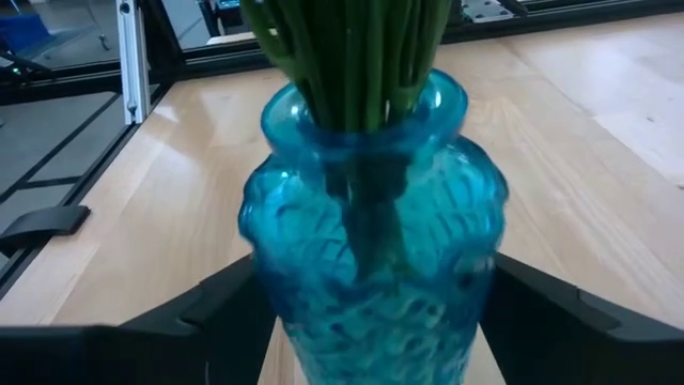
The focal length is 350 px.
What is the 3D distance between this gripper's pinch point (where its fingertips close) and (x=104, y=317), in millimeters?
169

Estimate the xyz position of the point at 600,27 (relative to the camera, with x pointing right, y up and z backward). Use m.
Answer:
(0.321, 0.210, -0.427)

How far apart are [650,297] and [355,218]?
0.577ft

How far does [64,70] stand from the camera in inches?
18.77

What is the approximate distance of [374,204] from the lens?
66mm

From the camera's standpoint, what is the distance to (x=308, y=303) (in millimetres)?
74

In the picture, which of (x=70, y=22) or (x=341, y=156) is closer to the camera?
(x=341, y=156)

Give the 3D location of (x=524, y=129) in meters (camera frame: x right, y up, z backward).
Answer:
(0.146, 0.053, -0.276)

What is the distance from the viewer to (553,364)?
0.222 feet

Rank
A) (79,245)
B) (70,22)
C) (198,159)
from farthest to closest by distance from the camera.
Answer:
(70,22)
(198,159)
(79,245)

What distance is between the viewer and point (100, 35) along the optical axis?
11.604ft

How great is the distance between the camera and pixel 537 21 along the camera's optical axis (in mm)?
437

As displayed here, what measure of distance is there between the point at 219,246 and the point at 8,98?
0.461 metres

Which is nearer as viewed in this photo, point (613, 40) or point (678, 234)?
point (678, 234)

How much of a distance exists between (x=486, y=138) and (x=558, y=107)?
0.082 m

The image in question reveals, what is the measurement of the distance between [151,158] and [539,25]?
481 mm

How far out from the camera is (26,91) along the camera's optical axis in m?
0.450

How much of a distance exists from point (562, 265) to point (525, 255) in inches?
0.71

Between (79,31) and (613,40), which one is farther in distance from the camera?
(79,31)

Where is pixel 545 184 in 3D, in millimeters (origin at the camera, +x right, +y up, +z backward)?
(134, 7, -226)

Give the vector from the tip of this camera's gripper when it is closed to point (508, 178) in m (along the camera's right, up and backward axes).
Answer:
(0.102, 0.030, -0.125)

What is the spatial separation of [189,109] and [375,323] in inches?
14.82

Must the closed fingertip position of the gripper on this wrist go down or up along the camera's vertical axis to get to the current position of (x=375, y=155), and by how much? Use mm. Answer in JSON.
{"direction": "up", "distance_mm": 26}

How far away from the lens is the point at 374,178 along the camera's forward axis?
6.4 cm

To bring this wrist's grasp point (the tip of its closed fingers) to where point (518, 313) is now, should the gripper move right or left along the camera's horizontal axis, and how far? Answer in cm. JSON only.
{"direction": "right", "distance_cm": 2.9}

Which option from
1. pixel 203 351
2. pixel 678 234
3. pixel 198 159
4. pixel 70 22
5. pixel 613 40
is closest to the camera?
pixel 203 351

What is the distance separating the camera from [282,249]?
71mm
